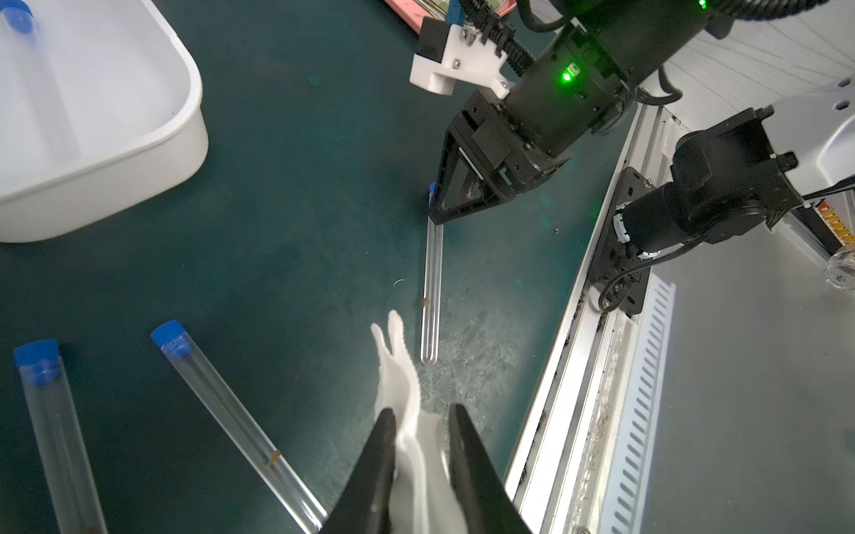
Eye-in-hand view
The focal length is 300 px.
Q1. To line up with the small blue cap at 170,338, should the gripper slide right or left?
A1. left

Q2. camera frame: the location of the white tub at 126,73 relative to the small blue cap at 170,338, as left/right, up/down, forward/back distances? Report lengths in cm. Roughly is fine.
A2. left: 8 cm, then up: 19 cm, then forward: 5 cm

